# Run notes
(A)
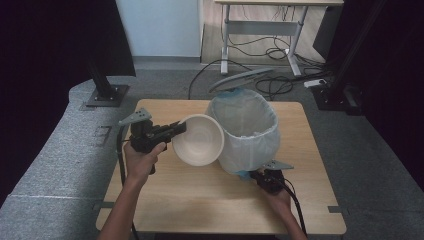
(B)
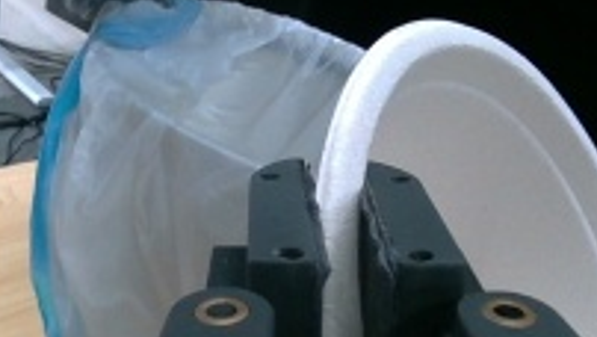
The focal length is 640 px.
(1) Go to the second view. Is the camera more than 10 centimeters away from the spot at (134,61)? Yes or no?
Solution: yes
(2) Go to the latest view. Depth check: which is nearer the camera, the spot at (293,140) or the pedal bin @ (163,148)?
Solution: the pedal bin @ (163,148)
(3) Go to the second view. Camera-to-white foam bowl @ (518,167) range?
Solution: roughly 21.1 centimeters
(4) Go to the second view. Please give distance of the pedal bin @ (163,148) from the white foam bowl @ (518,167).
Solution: roughly 12.5 centimeters
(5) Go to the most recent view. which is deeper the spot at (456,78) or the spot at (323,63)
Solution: the spot at (323,63)
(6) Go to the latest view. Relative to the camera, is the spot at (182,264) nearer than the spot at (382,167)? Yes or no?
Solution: no
